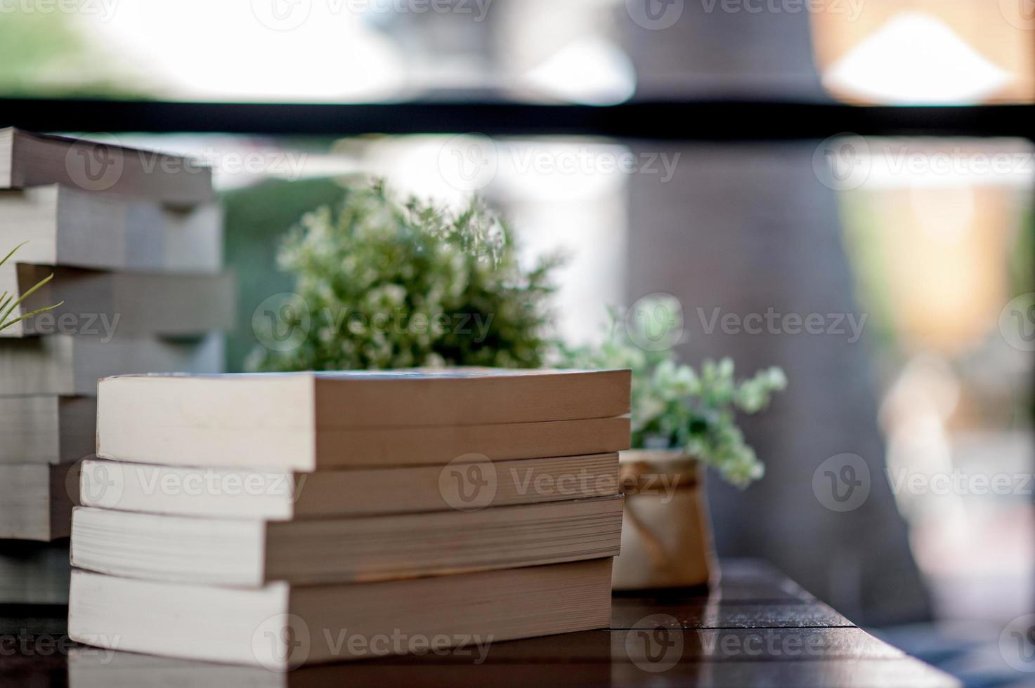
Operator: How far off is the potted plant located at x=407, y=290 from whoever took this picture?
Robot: approximately 73.6cm
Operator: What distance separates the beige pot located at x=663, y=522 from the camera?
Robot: approximately 66.9cm
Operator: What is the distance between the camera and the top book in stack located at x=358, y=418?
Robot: approximately 51.4cm
